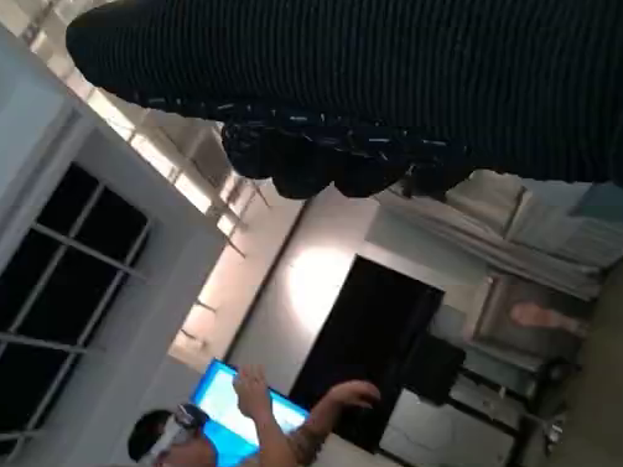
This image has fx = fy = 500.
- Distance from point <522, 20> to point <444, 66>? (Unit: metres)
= 0.011
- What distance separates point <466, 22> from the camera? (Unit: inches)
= 2.6
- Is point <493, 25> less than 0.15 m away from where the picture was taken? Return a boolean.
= True
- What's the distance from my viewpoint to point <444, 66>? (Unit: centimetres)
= 6.7
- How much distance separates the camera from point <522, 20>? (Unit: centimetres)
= 6.3
